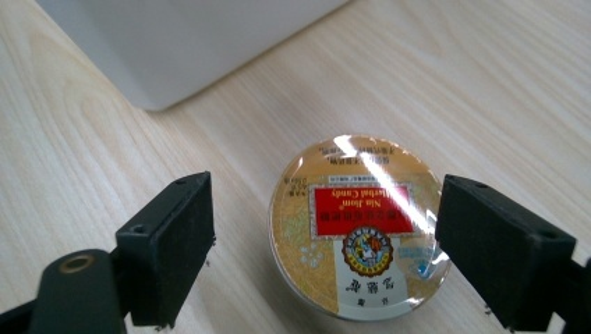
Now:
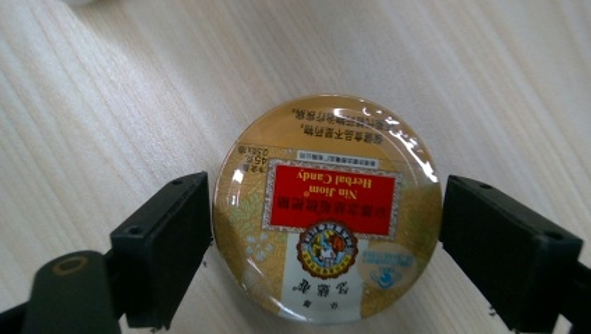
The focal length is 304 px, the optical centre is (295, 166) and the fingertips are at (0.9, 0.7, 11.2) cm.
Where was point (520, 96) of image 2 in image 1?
[484, 128]
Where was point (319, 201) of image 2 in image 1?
[352, 212]
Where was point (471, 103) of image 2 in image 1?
[449, 138]
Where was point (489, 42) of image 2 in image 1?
[447, 97]
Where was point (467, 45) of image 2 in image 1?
[432, 100]
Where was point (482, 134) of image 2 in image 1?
[466, 158]
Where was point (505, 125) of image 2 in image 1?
[481, 150]
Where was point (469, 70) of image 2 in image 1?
[438, 116]
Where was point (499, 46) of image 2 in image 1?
[455, 98]
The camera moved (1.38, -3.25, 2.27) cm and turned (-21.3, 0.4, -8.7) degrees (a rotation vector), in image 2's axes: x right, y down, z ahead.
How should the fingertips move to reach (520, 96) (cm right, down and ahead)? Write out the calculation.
Same point in image 1: (484, 128)
Lens distortion: small
Corrected for the turn = (484, 128) rotated by (21.3, -0.4, 8.7) degrees = (514, 37)
Shift in y = 37 - 96 = -59 px
Pixels from centre = 37 - 166 = -129 px
Depth = (focal length · move down - pixels from centre · move ahead) / shift = (304 · (-3.25) - (-129) · 2.27) / (-59) = (-988 - (-292.83)) / (-59) = -695.17 / (-59) = 11.8 cm
Right of the camera ≈ 8.9 cm
Down from the camera ≈ -2.8 cm
Offset = (right, down, depth) - fingertips = (8.9, -2.8, 11.8) - (0.9, 0.7, 11.2) = (8.0, -3.5, 0.6) cm
Between the fingers? no
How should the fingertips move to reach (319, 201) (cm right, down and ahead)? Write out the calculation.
Same point in image 1: (352, 212)
Lens distortion: small
Corrected for the turn = (352, 212) rotated by (21.3, -0.4, 8.7) degrees = (351, 106)
Shift in y = 106 - 201 = -95 px
Pixels from centre = 106 - 166 = -60 px
Depth = (focal length · move down - pixels from centre · move ahead) / shift = (304 · (-3.25) - (-60) · 2.27) / (-95) = (-988 - (-136.2)) / (-95) = -851.8 / (-95) = 9.0 cm
Right of the camera = (x - centre x) · depth / focal length = (319 - 295) · 9.0 / 304 = 0.7 cm
Down from the camera = (y - centre y) · depth / focal length = (201 - 166) · 9.0 / 304 = 1.0 cm
Offset = (right, down, depth) - fingertips = (0.7, 1.0, 9.0) - (0.9, 0.7, 11.2) = (-0.2, 0.3, -2.2) cm
Between the fingers? yes
